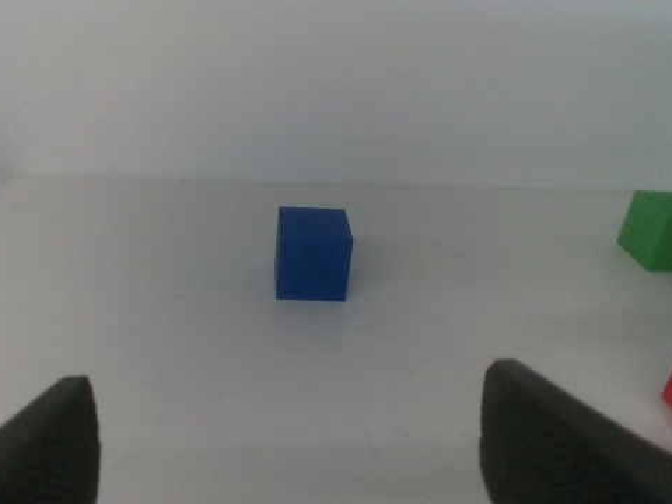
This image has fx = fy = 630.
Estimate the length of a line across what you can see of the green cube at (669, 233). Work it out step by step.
Real span ≈ 7.0 cm
Edge pixels: (668, 271), (671, 191)
Span in the image = √((671 − 668)² + (271 − 191)²) = 80 px
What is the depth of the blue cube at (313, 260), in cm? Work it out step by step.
Real span ≈ 6.8 cm
Edge pixels: (311, 300), (316, 209)
Span in the image = √((316 − 311)² + (300 − 209)²) = 91 px
Distance from the camera = focal length × real span ÷ span in the image = 630 × 6.8 ÷ 91 = 47.1 cm
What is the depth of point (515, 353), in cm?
41.5
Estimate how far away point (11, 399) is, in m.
0.36
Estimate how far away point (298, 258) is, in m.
0.44
